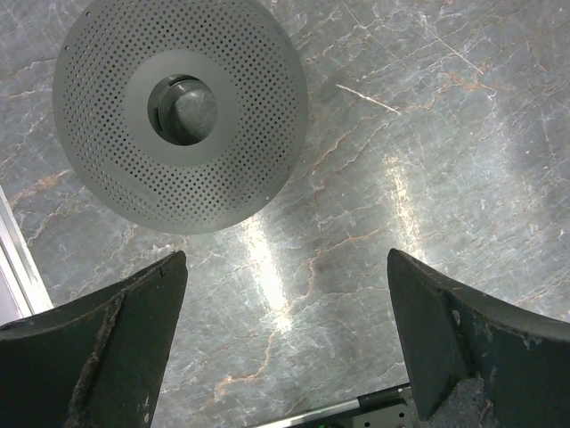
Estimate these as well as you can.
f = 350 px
* **jaw tip to the perforated spool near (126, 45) distance:** 22 centimetres.
